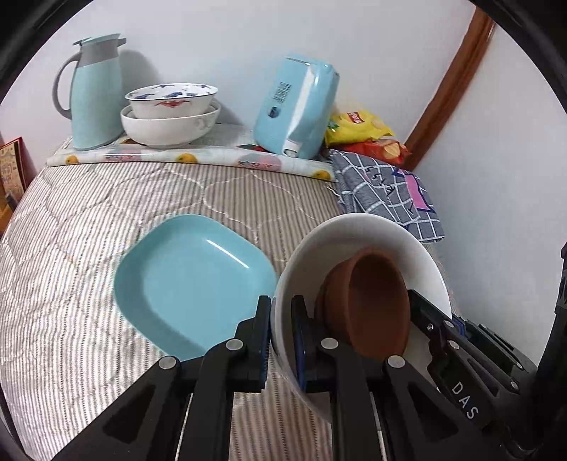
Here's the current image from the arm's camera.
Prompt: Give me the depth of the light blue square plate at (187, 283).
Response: 8.1 inches.

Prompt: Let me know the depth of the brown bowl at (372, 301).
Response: 5.0 inches or so.

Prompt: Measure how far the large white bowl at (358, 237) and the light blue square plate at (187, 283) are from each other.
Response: Approximately 6.6 inches.

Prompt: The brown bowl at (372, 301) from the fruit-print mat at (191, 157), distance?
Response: My estimate is 13.0 inches.

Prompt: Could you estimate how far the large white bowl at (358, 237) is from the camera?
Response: The camera is 5.2 inches from the large white bowl at (358, 237).

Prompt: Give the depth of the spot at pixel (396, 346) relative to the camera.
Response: Close to 4.3 inches.

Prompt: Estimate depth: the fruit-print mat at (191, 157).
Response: Approximately 12.4 inches.

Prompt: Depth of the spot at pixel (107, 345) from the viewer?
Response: The depth is 5.9 inches.

